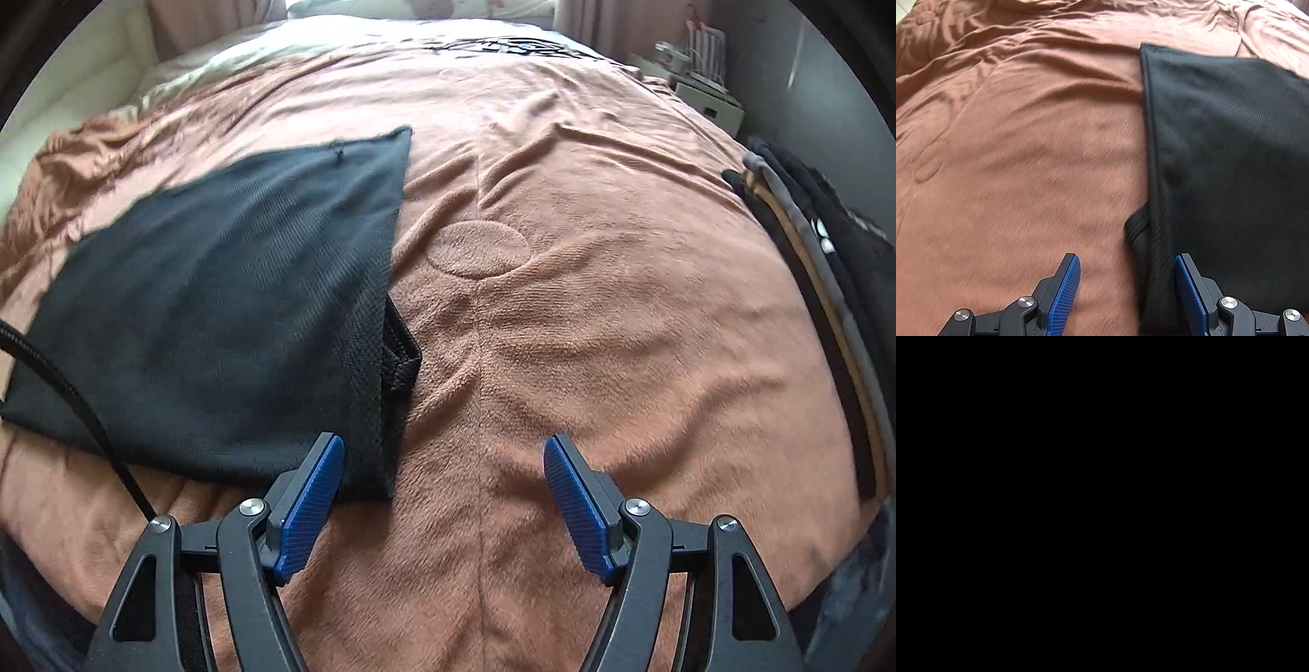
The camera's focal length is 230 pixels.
[request] Could you work out the distance between the spot at x=1227, y=269 and the rust-brown bedspread near x=1005, y=149?
(1) 17.9 cm
(2) 8.3 cm
[reply] 1
[request] How far from the spot at x=995, y=65 is the spot at x=1124, y=134?
(1) 47.6 cm
(2) 12.7 cm
(3) 24.5 cm
[reply] 3
[request] Could you estimate how far the spot at x=1304, y=257 is from the camera?
(1) 9.1 cm
(2) 5.8 cm
(3) 3.6 cm
(4) 14.3 cm
[reply] 1
[request] Depth to the rust-brown bedspread near x=1005, y=149, please.
(1) 17.3 cm
(2) 12.2 cm
[reply] 1
[request] Answer this for the image: the spot at x=1308, y=119 closer to the camera than the spot at x=1186, y=233?
(1) Yes
(2) No
[reply] 2
[request] the depth at the black ribbed garment near x=1264, y=171?
(1) 28.3 cm
(2) 13.1 cm
(3) 61.1 cm
(4) 132.0 cm
[reply] 2
[request] the depth at the spot at x=995, y=65?
(1) 5.9 cm
(2) 2.7 cm
(3) 28.1 cm
(4) 12.9 cm
[reply] 3
